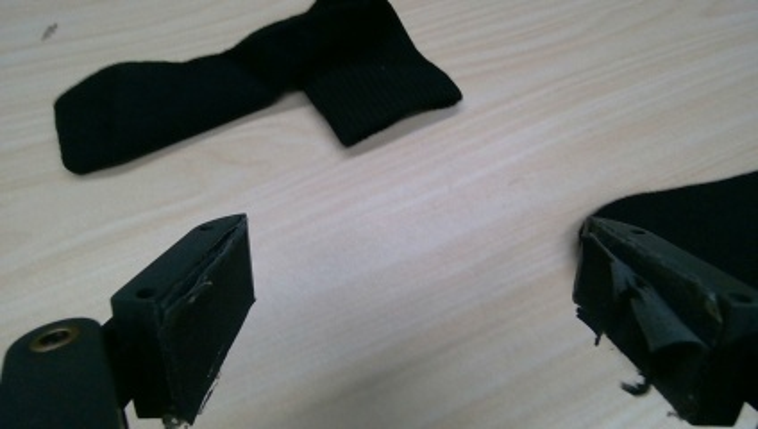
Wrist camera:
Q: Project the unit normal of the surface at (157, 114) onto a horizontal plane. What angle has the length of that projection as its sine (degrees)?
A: 17
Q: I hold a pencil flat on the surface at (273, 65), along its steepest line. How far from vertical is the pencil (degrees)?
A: 48
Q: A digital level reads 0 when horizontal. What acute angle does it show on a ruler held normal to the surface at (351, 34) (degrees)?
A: 34
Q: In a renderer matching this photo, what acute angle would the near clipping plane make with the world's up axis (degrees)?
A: 60
